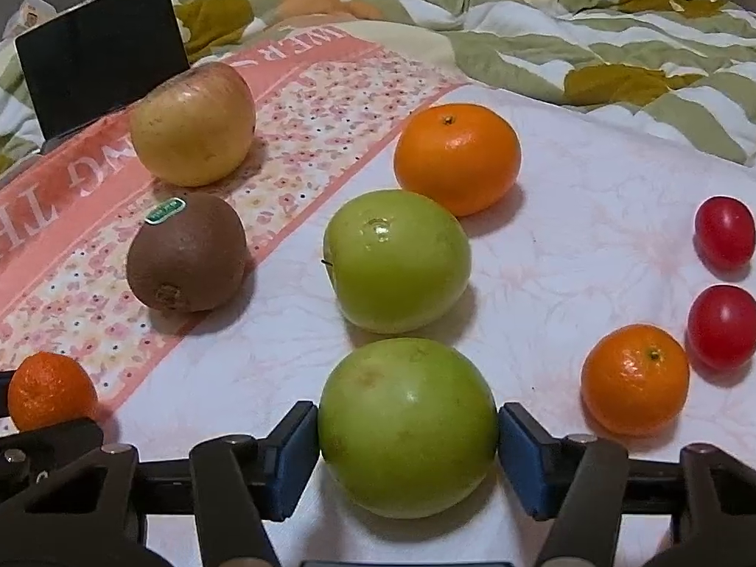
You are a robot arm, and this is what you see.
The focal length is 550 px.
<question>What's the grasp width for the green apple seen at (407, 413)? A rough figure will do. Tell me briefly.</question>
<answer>Maybe 2 in.</answer>
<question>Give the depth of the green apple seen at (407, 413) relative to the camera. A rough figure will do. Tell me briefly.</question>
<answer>About 5 in from the camera.</answer>
